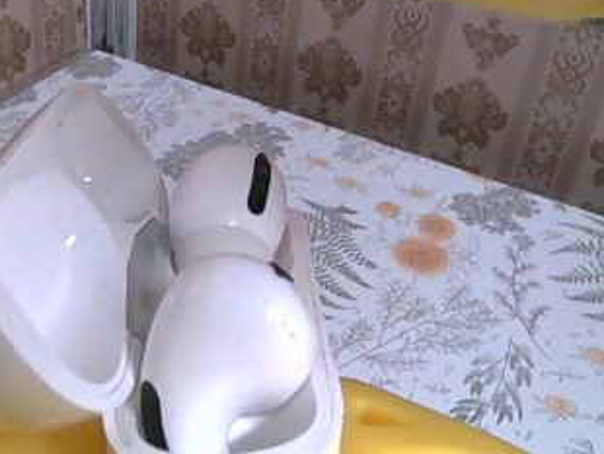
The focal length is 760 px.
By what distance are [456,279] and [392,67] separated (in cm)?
25.0

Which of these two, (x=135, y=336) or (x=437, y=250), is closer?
(x=135, y=336)

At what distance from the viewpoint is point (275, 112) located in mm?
717

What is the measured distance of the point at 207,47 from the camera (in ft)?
2.629

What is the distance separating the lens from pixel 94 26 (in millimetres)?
811

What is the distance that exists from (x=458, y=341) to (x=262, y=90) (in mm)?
390

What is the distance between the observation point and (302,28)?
29.22 inches

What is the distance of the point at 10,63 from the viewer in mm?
716

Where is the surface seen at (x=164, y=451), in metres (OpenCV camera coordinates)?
(-0.012, 0.019, 0.065)

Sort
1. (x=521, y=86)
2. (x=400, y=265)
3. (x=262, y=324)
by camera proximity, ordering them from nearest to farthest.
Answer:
1. (x=262, y=324)
2. (x=400, y=265)
3. (x=521, y=86)

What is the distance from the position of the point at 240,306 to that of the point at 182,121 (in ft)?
2.070

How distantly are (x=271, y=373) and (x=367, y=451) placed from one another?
0.013 m

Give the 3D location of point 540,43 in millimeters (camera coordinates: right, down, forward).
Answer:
(200, -155, 655)

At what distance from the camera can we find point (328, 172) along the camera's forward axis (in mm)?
648

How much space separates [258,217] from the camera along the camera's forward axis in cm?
9.3

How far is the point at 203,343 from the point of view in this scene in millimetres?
67

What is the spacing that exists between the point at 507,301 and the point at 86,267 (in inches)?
19.88

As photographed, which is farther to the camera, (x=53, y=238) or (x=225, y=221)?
(x=225, y=221)

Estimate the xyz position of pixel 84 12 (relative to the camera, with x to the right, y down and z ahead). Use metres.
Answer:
(-0.239, -0.235, 0.797)

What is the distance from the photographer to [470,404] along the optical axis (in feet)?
1.546

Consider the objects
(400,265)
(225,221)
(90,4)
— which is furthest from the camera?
(90,4)

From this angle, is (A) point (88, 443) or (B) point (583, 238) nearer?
(A) point (88, 443)
